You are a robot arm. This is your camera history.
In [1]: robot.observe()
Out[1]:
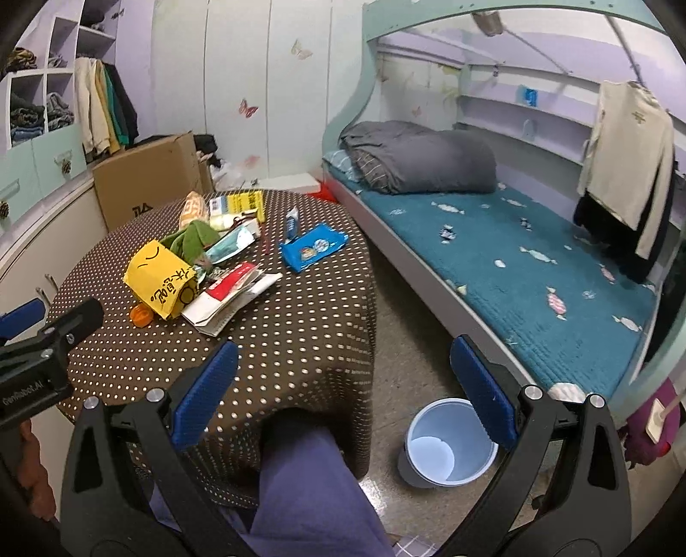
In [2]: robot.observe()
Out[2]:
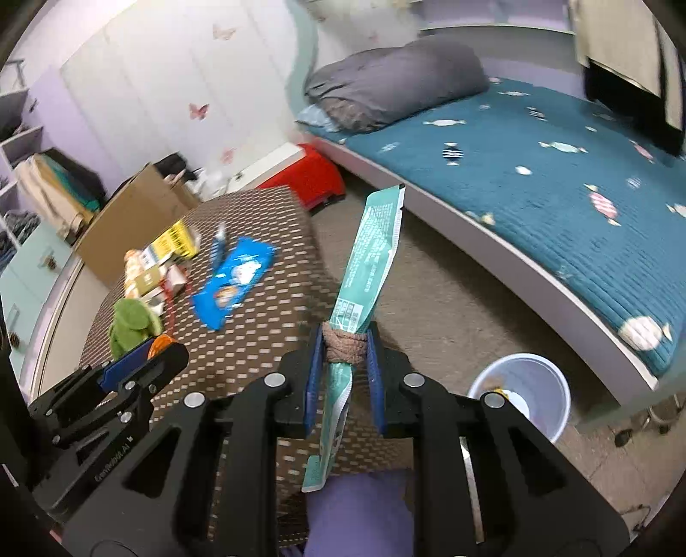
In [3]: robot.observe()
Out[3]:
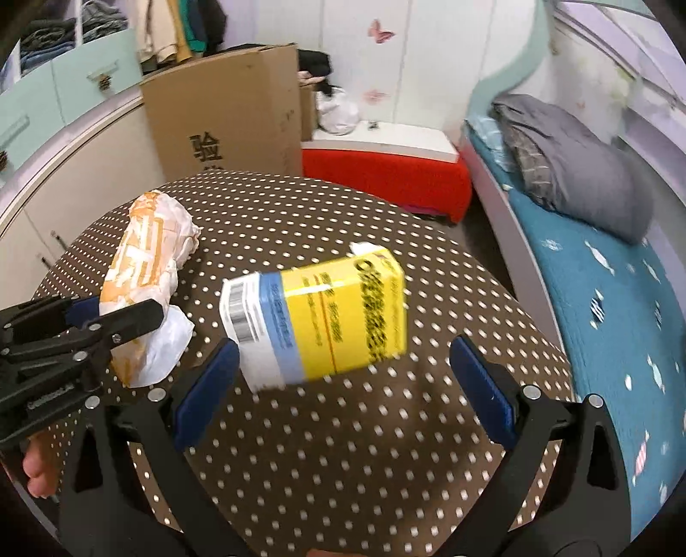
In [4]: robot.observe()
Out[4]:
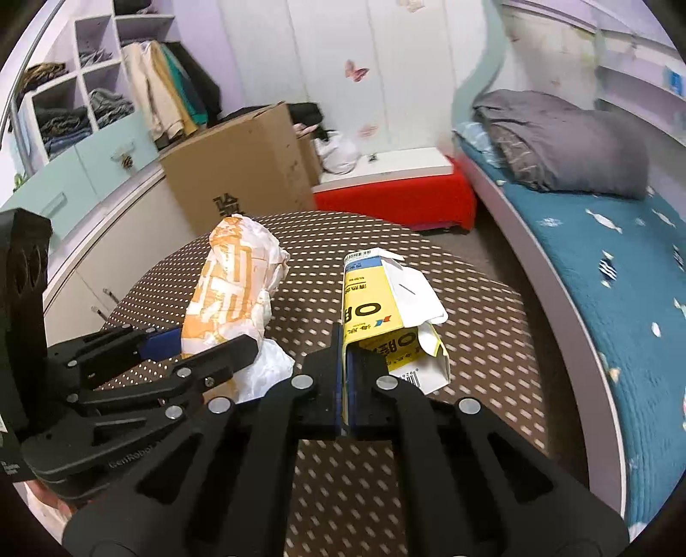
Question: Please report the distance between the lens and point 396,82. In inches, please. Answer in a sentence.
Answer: That's 44.9 inches.

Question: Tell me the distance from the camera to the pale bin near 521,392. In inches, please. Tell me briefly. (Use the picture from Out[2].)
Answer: Roughly 22.5 inches.

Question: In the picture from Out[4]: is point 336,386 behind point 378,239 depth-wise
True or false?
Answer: false

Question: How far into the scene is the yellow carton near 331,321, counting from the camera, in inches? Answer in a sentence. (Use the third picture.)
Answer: It's about 5.1 inches away.

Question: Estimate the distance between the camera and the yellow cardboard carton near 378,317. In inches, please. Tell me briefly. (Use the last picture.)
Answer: About 3.9 inches from the camera.

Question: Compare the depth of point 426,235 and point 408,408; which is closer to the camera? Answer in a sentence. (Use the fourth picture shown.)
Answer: The closer one is point 408,408.

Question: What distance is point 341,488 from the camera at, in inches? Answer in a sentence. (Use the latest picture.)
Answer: It's about 5.0 inches away.

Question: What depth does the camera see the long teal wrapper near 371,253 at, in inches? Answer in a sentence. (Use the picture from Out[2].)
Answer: I'd estimate 4.7 inches.

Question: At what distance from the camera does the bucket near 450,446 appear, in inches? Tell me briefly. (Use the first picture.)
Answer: Approximately 26.4 inches.

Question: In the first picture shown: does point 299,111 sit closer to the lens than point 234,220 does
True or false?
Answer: false

